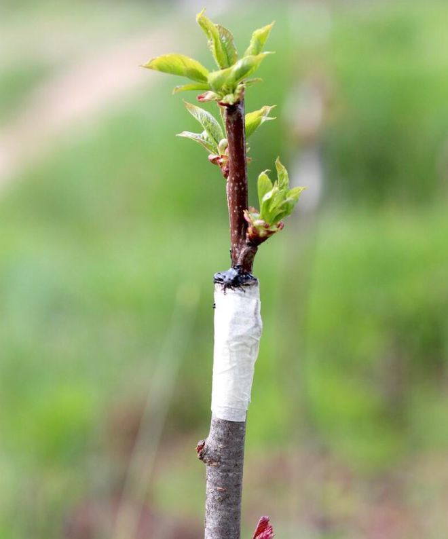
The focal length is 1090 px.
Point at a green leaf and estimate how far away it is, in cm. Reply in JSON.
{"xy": [179, 66], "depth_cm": 39.4}
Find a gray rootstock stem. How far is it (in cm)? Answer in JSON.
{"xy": [222, 478], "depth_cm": 40.4}
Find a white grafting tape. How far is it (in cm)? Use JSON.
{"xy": [235, 349], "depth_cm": 39.9}
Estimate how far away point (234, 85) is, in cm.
38.8
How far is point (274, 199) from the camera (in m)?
0.41
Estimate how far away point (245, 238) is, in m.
0.40
